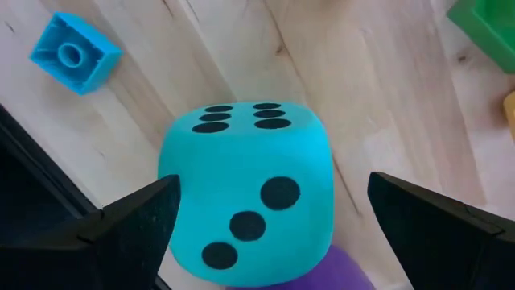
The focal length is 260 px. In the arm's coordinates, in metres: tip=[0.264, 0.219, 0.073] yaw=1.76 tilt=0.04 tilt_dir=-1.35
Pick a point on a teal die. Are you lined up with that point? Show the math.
Teal die: pixel (245, 192)
Spot straight below the gripper: (281, 187)
Offset right in the image ≈ -0.015 m
Offset up in the image ≈ -0.001 m
Image right, in the arm's axes = (cos(yaw), sin(yaw)) = (cos(1.76), sin(1.76)) = (-0.188, 0.982)
Image up, in the arm's axes = (-sin(yaw), cos(yaw)) = (-0.982, -0.188)
Move = offset right × image right + offset up × image up = -0.015 × (-0.188, 0.982) + (-0.001) × (-0.982, -0.188) = (0.004, -0.015) m
Goal = tip + move = (0.264, 0.219) + (0.004, -0.015) = (0.268, 0.204) m
Distance to move = √(0.004² + (-0.015)²) = 0.016 m
Lined up (within 0.02 m)? 0.016 < 0.02, so yes
